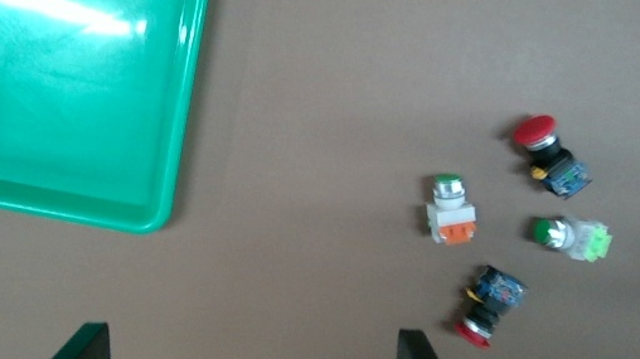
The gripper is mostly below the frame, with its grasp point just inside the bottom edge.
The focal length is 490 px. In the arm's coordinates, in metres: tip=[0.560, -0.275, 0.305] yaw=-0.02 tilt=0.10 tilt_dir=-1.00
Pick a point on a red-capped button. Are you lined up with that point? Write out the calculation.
Red-capped button: at (537, 127)
Spot straight below the gripper: (255, 181)
Offset right in the image ≈ 0.261 m
Offset up in the image ≈ 0.047 m
Image right, in the arm's axes = (cos(yaw), sin(yaw)) = (cos(-0.02), sin(-0.02)) = (1.000, -0.020)
Image up, in the arm's axes = (-sin(yaw), cos(yaw)) = (0.020, 1.000)
Move = offset right × image right + offset up × image up = 0.261 × (1.000, -0.020) + 0.047 × (0.020, 1.000) = (0.262, 0.042) m
Goal = tip + move = (0.560, -0.275) + (0.262, 0.042) = (0.822, -0.233) m
Distance to move = √(0.262² + 0.042²) = 0.265 m
Lined up (within 0.02 m)? 0.265 ≥ 0.02, so no
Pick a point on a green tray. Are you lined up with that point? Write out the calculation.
Green tray: at (38, 39)
Spot straight below the gripper: (255, 181)
Offset right in the image ≈ -0.188 m
Offset up in the image ≈ 0.134 m
Image right, in the arm's axes = (cos(yaw), sin(yaw)) = (cos(-0.02), sin(-0.02)) = (1.000, -0.020)
Image up, in the arm's axes = (-sin(yaw), cos(yaw)) = (0.020, 1.000)
Move = offset right × image right + offset up × image up = -0.188 × (1.000, -0.020) + 0.134 × (0.020, 1.000) = (-0.185, 0.138) m
Goal = tip + move = (0.560, -0.275) + (-0.185, 0.138) = (0.375, -0.137) m
Distance to move = √((-0.185)² + 0.138²) = 0.231 m
Lined up (within 0.02 m)? 0.231 ≥ 0.02, so no
